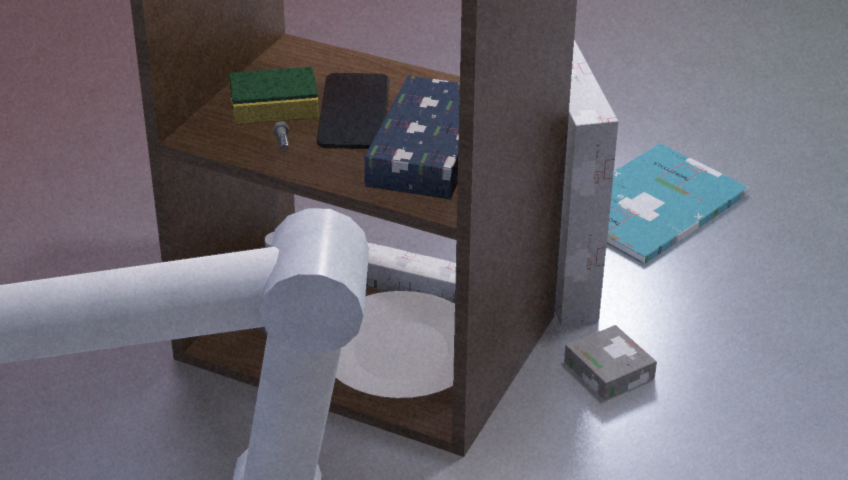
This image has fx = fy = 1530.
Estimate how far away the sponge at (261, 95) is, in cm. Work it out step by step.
Real size ≈ 9.7 cm
Edge pixels: (231, 98), (317, 92)
Size in the image = √((317 - 231)² + (98 - 92)²) = 86 px
Depth = focal length · real size / size in the image = 1530 · 9.7 / 86 = 172.6 cm
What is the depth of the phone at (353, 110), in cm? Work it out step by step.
Real size ≈ 7.4 cm
Edge pixels: (321, 108), (386, 113)
Size in the image = √((386 - 321)² + (113 - 108)²) = 65 px
Depth = focal length · real size / size in the image = 1530 · 7.4 / 65 = 174.2 cm
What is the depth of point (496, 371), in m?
1.775
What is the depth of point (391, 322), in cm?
190.8
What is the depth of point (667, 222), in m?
2.095
